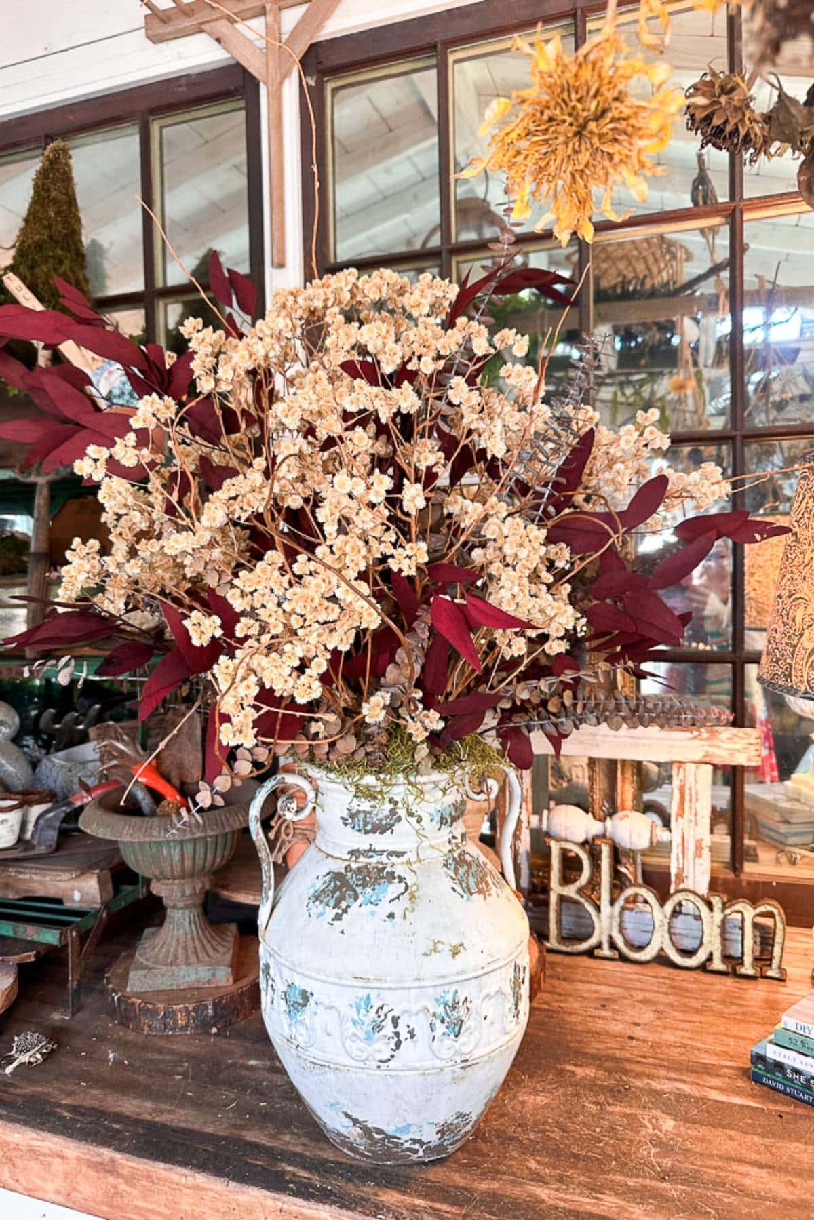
**Question:** Compute the norm of the vector from the distressed white urn at (393, 965) to the cast iron garden urn at (177, 888). A rough figure will do.
**Answer:** 0.4 m or so.

**Question:** Compute the norm of the vector from the weathered wood plank at (658, 744) to the dried flower arrangement at (578, 129). A rough figure will do.
**Answer:** 0.8 m or so.

**Question:** Compute the norm of the vector from the wood slice round at (186, 1001) to the surface at (467, 917). A rough figure will do.
**Answer:** 0.4 m or so.

**Question:** Compute the norm of the vector from the surface at (485, 749) to the surface at (17, 553). A rough figure will do.
**Answer:** 1.0 m or so.

**Question:** Find the depth of the weathered wood plank at (658, 744). A rough figure will do.
**Answer:** Maybe 1.4 m.

**Question:** I need to know which is nearer the camera, the dried flower arrangement at (578, 129) or the distressed white urn at (393, 965).
**Answer:** That would be the dried flower arrangement.

